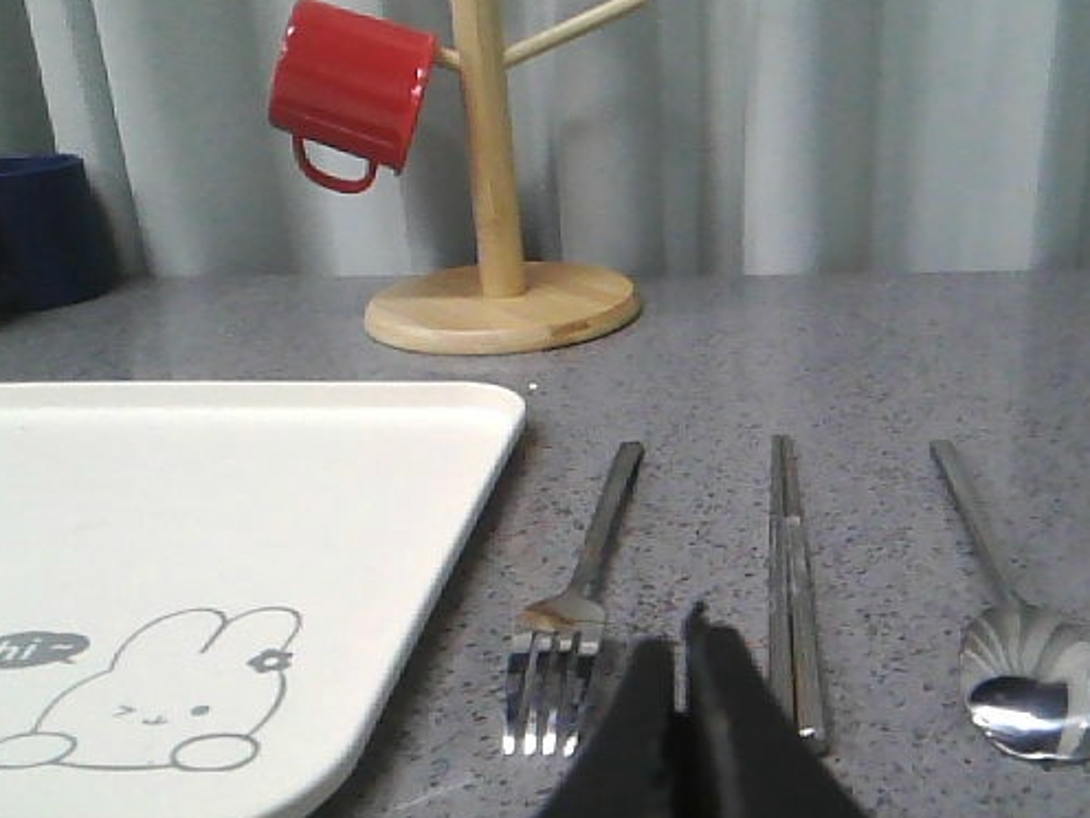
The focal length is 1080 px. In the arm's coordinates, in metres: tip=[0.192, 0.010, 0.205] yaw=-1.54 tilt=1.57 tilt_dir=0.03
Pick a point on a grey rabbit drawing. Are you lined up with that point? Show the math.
Grey rabbit drawing: pixel (150, 693)
Going straight down, the gripper lands: below the image
Offset right in the image ≈ -0.145 m
Offset up in the image ≈ 0.143 m
Image right, in the arm's axes = (cos(yaw), sin(yaw)) = (cos(-1.54), sin(-1.54)) = (0.031, -1.000)
Image up, in the arm's axes = (-sin(yaw), cos(yaw)) = (1.000, 0.031)
Move = offset right * image right + offset up * image up = -0.145 * (0.031, -1.000) + 0.143 * (1.000, 0.031) = (0.139, 0.149) m
Target = tip + move = (0.192, 0.010) + (0.139, 0.149) = (0.331, 0.159) m
Length of the move = sqrt(0.139^2 + 0.149^2) = 0.204 m
Lined up (within 0.02 m)? 0.204 >= 0.02, so no
